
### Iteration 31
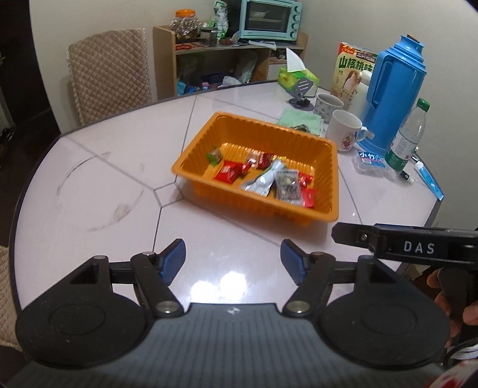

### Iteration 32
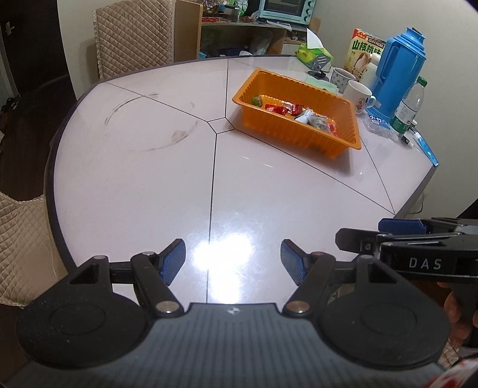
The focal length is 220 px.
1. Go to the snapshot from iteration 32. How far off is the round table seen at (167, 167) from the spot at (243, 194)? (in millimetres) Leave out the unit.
139
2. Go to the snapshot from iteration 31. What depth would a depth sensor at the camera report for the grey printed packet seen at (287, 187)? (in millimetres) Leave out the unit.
369
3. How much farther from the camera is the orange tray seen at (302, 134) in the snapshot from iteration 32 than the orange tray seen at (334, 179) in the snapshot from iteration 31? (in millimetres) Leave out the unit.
63
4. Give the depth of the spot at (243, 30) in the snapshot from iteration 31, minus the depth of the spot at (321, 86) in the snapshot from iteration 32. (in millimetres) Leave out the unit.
414
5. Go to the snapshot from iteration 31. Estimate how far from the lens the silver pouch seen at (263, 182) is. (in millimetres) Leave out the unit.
400
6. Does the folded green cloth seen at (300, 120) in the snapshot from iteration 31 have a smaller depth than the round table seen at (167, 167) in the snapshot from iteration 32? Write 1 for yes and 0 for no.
0
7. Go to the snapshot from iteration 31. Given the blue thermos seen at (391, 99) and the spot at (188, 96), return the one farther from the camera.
spot at (188, 96)
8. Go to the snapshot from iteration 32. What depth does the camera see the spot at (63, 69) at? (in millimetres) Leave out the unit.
1835
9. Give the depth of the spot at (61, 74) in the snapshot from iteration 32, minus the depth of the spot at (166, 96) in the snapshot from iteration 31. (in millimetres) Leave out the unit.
670
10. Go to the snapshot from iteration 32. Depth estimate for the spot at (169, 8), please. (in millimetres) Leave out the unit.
862
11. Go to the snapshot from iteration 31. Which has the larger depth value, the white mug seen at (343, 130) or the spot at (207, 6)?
spot at (207, 6)
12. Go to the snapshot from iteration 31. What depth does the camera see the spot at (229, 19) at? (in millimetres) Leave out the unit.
1051
